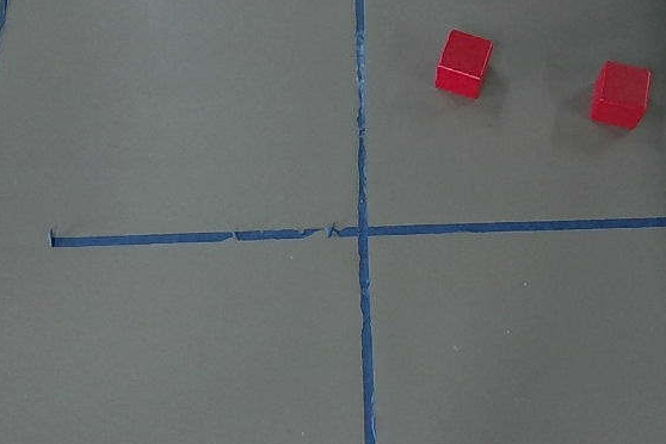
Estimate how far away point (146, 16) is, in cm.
92.7
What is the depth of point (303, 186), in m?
0.85
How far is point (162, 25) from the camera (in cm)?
92.6
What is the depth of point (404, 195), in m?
0.85
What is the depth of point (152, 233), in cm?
82.4
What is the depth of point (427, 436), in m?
0.76
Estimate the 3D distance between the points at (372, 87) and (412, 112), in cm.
5.3
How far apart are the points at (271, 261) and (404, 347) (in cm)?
15.6
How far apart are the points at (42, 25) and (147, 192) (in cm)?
24.1
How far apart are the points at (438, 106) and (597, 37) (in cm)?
20.4
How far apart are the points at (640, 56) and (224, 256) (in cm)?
50.2
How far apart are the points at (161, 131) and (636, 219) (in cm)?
50.6
